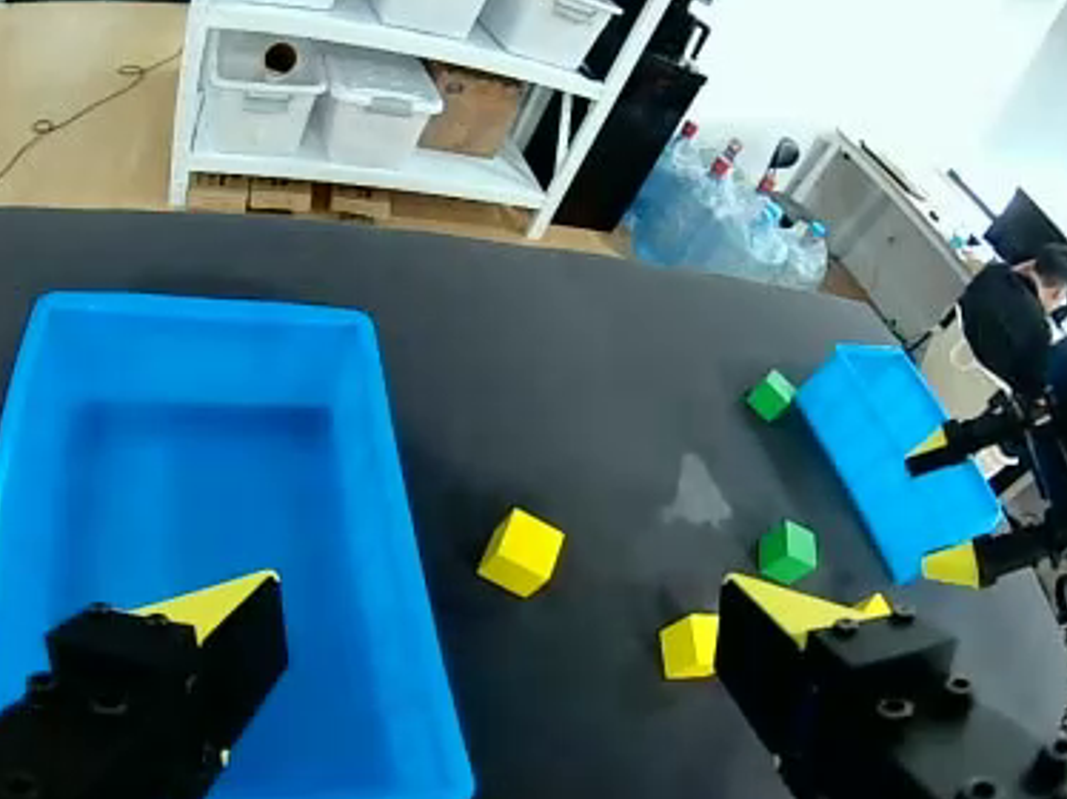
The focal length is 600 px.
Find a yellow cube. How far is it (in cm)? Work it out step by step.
Pixel: (517, 563)
Edge pixels: (505, 588), (539, 519)
Size in the image = sqrt((539 - 505)**2 + (588 - 519)**2) = 77 px
True size ~ 4.0 cm
Distance from the camera = focal length * true size / size in the image = 600 * 4.0 / 77 = 31.2 cm
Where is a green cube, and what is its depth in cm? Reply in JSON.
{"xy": [785, 552], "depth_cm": 36.2}
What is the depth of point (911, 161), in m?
2.809
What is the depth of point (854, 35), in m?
2.133
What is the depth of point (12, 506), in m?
0.170
